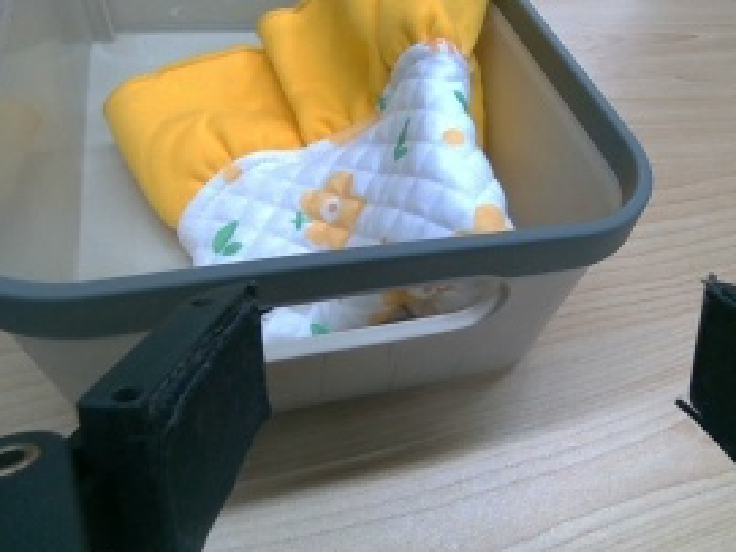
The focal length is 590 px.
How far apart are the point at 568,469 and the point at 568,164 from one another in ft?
0.36

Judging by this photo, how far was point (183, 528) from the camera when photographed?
7.0 centimetres

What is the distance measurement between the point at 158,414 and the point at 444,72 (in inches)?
6.35

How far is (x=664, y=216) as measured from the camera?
297 millimetres

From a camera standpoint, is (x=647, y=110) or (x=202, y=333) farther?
(x=647, y=110)

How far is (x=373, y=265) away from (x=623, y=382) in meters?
0.14

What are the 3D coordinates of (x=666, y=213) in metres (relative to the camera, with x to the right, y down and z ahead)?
(0.158, -0.033, 0.298)

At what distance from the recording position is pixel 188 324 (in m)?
0.08

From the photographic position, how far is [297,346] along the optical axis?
0.17 meters

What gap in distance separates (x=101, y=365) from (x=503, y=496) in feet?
0.43

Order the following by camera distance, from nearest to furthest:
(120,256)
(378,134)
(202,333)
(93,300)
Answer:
(202,333) → (93,300) → (378,134) → (120,256)

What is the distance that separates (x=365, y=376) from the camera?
7.58 inches

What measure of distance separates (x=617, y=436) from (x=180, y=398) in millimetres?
191

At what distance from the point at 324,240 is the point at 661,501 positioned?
15.3 centimetres

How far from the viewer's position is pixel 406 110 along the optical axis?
202mm

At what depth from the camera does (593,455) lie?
0.688ft

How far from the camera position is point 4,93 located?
0.645ft

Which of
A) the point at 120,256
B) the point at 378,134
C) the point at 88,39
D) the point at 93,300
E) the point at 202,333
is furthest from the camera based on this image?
the point at 88,39

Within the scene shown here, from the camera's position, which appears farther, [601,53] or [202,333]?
[601,53]

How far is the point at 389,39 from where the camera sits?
211mm

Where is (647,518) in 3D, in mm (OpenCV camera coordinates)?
(98, 85, 196)

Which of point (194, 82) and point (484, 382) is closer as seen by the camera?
point (484, 382)

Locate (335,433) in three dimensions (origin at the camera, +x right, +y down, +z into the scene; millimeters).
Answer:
(-11, 55, 207)
